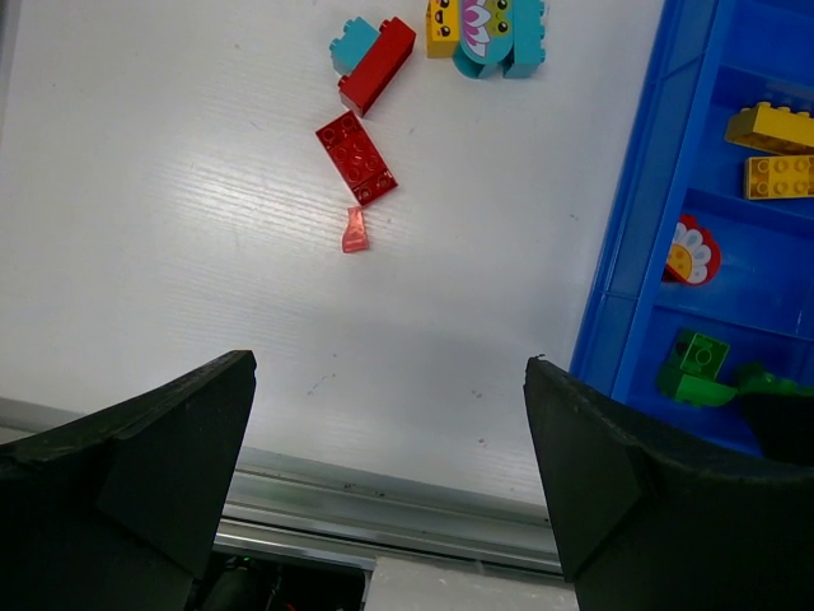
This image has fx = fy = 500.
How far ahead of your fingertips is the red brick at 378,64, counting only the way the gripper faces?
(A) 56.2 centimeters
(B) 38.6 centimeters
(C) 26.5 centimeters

(C) 26.5 centimeters

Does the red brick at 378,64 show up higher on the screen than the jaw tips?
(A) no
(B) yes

(B) yes

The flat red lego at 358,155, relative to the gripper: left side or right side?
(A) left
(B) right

(A) left

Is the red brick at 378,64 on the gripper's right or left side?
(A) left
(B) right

(A) left

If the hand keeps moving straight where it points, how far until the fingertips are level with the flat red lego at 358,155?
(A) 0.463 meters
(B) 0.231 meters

(B) 0.231 meters

